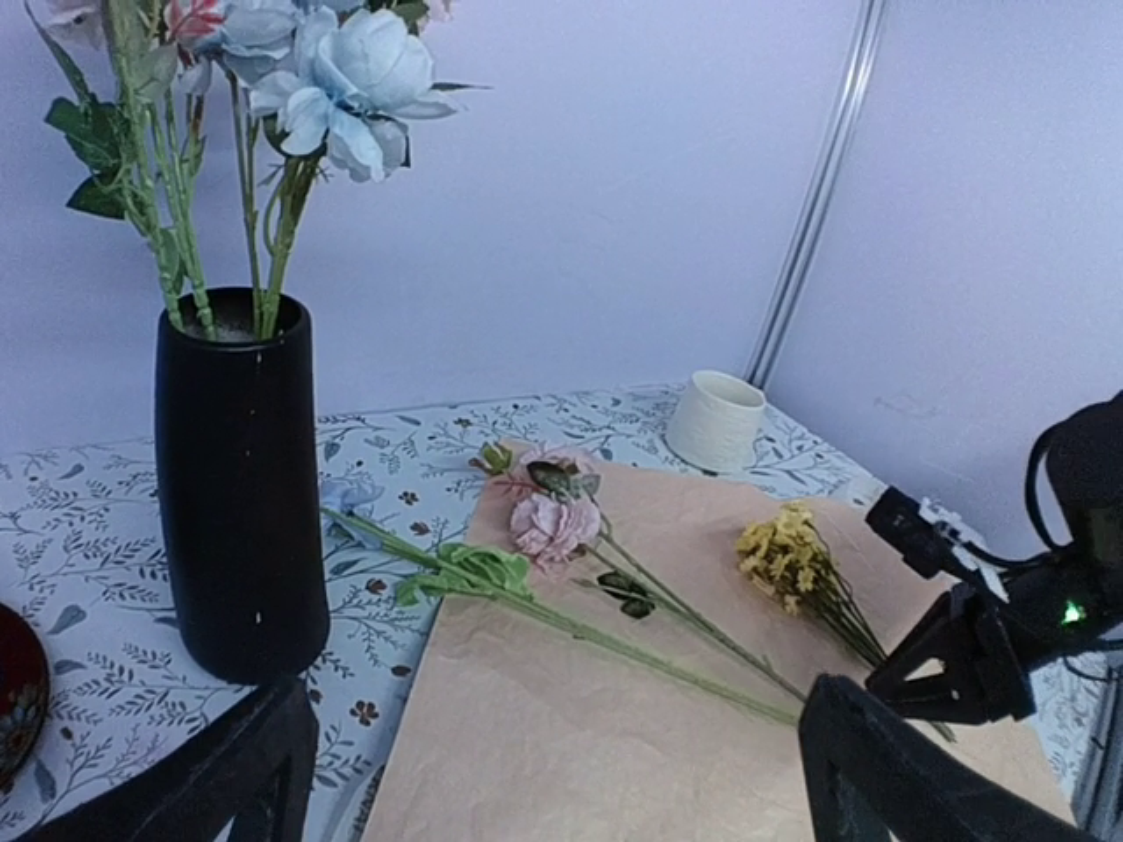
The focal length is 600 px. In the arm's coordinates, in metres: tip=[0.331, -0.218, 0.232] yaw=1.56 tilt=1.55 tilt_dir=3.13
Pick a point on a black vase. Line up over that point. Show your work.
Black vase: at (236, 416)
Spot straight below the gripper: below the image
Error right in the image ≈ -0.126 m
Error up in the image ≈ 0.136 m
Image right, in the arm's axes = (cos(yaw), sin(yaw)) = (cos(1.56), sin(1.56)) = (0.011, 1.000)
Image up, in the arm's axes = (-sin(yaw), cos(yaw)) = (-1.000, 0.011)
Move = error right · image right + error up · image up = -0.126 · (0.011, 1.000) + 0.136 · (-1.000, 0.011) = (-0.137, -0.125) m
New position = tip + move = (0.331, -0.218) + (-0.137, -0.125) = (0.194, -0.343) m
Distance to move = √((-0.137)² + (-0.125)²) = 0.185 m
Already lined up (within 0.02 m)? 0.185 ≥ 0.02, so no
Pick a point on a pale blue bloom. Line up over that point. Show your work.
Pale blue bloom: at (360, 79)
Spot straight below the gripper: below the image
Error right in the image ≈ -0.097 m
Error up in the image ≈ 0.158 m
Image right, in the arm's axes = (cos(yaw), sin(yaw)) = (cos(1.56), sin(1.56)) = (0.011, 1.000)
Image up, in the arm's axes = (-sin(yaw), cos(yaw)) = (-1.000, 0.011)
Move = error right · image right + error up · image up = -0.097 · (0.011, 1.000) + 0.158 · (-1.000, 0.011) = (-0.159, -0.095) m
New position = tip + move = (0.331, -0.218) + (-0.159, -0.095) = (0.172, -0.313) m
Distance to move = √((-0.159)² + (-0.095)²) = 0.185 m
Already lined up (within 0.02 m)? 0.185 ≥ 0.02, so no
